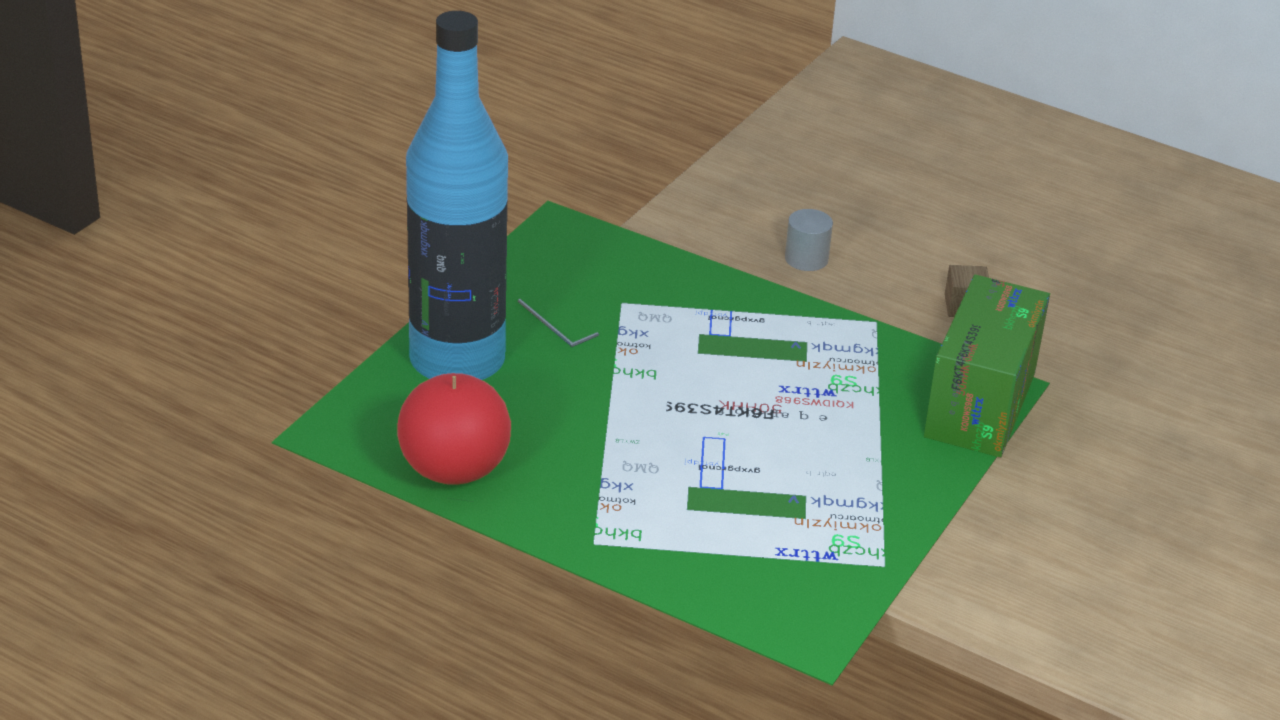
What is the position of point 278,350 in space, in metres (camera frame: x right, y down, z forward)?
(-0.455, -0.012, 2.888)

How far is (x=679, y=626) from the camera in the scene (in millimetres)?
2528

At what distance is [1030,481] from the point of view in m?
1.738

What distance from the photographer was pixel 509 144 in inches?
129.82

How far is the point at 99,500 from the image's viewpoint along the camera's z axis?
2.648 metres

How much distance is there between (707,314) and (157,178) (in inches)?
59.17

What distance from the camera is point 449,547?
8.571 ft

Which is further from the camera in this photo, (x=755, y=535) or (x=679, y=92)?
(x=679, y=92)

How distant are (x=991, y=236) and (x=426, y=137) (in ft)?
1.845

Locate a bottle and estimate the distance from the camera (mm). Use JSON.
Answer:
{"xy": [457, 218], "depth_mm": 1702}

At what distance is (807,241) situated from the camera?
6.319ft

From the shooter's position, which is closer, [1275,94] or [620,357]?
[620,357]

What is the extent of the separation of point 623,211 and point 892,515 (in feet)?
5.005

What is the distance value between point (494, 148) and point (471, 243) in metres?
0.075

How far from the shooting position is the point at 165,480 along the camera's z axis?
2.681 m

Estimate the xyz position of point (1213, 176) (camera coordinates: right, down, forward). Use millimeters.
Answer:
(523, -167, 2095)

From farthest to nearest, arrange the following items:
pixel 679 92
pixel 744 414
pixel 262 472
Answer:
pixel 679 92, pixel 262 472, pixel 744 414

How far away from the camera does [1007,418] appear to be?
68.20 inches
